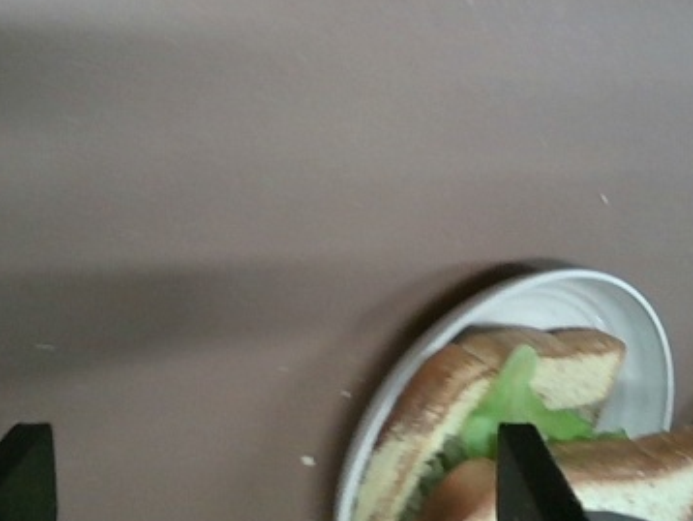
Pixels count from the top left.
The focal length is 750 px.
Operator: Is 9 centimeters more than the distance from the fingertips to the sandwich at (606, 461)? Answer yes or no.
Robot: no
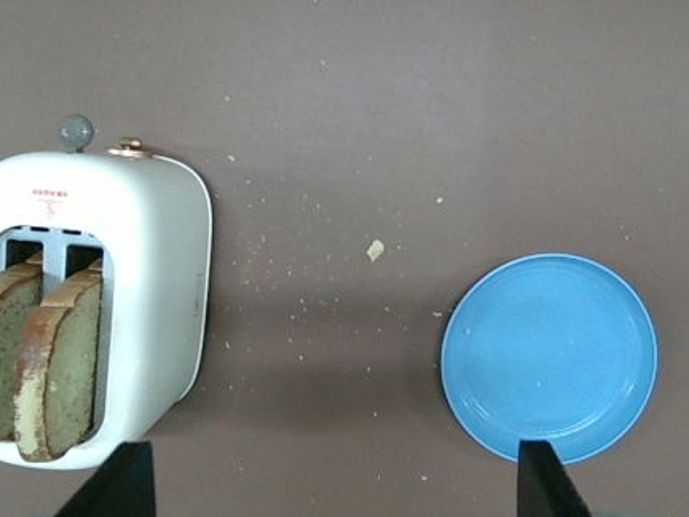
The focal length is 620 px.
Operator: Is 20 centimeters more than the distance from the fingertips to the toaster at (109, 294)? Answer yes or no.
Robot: no
